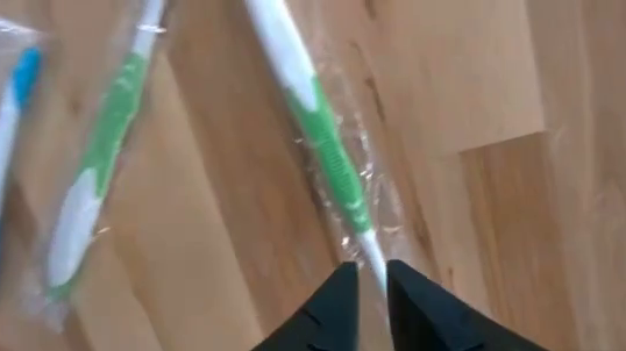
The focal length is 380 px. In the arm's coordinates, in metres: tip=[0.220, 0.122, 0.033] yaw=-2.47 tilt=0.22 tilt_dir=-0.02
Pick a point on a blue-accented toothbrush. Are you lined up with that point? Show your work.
Blue-accented toothbrush: at (1, 141)
Going straight down, the gripper lands at: (386, 233)
Error right in the picture ≈ -0.162 m
Error up in the picture ≈ 0.036 m
Picture right, in the arm's axes = (cos(yaw), sin(yaw)) = (cos(-2.47), sin(-2.47)) = (-0.783, -0.622)
Picture up, in the arm's axes = (-sin(yaw), cos(yaw)) = (0.622, -0.783)
Move = error right · picture right + error up · picture up = -0.162 · (-0.783, -0.622) + 0.036 · (0.622, -0.783) = (0.149, 0.073) m
Target = tip + move = (0.220, 0.122) + (0.149, 0.073) = (0.369, 0.195) m
Distance to move = √(0.149² + 0.073²) = 0.166 m
Lined up (within 0.02 m)? 0.166 ≥ 0.02, so no
